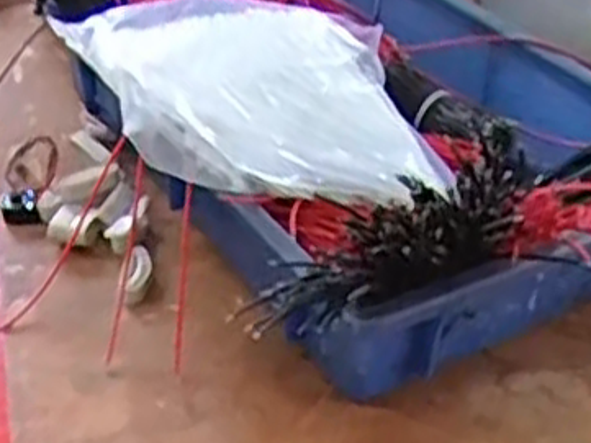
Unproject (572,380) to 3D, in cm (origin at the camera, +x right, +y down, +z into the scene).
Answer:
(15.7, 9.0, 58.0)

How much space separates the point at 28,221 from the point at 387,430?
285 millimetres

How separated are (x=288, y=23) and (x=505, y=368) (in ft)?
0.897

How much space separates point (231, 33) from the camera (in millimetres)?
657

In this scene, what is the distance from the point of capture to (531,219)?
49.4cm

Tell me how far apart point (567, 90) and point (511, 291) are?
20.6 centimetres

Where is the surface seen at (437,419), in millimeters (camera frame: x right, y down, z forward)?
(78, 109, 557)

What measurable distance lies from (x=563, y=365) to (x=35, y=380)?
0.306 metres

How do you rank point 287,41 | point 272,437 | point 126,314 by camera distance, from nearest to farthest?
point 272,437 → point 126,314 → point 287,41

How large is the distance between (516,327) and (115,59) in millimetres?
289

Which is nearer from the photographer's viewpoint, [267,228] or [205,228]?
[267,228]

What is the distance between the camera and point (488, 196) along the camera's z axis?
47.8 centimetres

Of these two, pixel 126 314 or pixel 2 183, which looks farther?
pixel 2 183

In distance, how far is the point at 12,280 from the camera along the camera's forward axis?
641mm

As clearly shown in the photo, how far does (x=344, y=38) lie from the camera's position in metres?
0.704

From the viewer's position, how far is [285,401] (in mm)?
562

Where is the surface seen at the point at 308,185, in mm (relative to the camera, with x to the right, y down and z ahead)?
(7, -21, 583)

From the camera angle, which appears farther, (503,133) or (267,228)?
(503,133)

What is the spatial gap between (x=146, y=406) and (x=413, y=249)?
19.1 centimetres

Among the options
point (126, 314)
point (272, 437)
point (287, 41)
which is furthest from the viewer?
point (287, 41)

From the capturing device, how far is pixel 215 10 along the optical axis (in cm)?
67.5

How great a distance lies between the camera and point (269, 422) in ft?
1.792

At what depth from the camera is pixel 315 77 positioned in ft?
2.142
